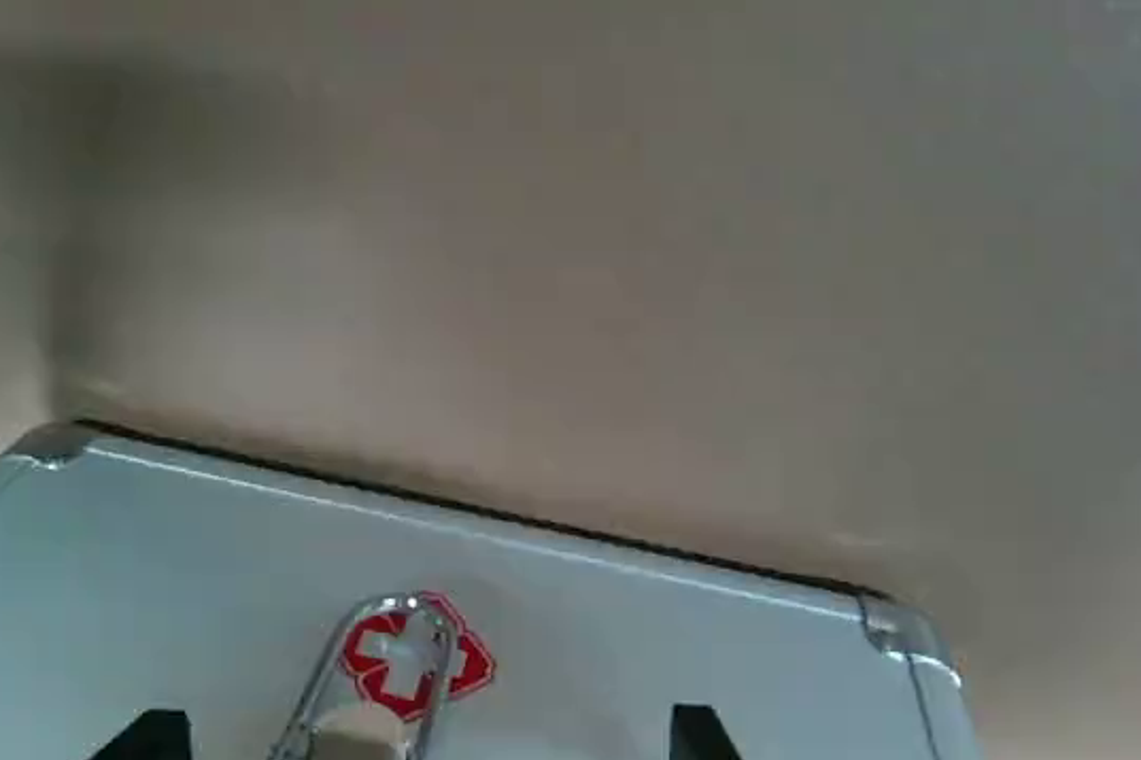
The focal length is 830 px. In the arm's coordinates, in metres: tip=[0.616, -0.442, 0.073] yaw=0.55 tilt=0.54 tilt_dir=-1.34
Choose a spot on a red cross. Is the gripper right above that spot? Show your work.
Red cross: at (413, 652)
Going straight down, the gripper lands at: (433, 716)
Error right in the picture ≈ -0.008 m
Error up in the picture ≈ -0.002 m
Picture right, in the arm's axes = (cos(yaw), sin(yaw)) = (cos(0.55), sin(0.55)) = (0.853, 0.523)
Picture up, in the arm's axes = (-sin(yaw), cos(yaw)) = (-0.523, 0.853)
Move = error right × picture right + error up × picture up = -0.008 × (0.853, 0.523) + (-0.002) × (-0.523, 0.853) = (-0.006, -0.006) m
Goal = tip + move = (0.616, -0.442) + (-0.006, -0.006) = (0.610, -0.448) m
Length of the move = √((-0.006)² + (-0.006)²) = 0.008 m
Lined up (within 0.02 m)? 0.008 < 0.02, so yes
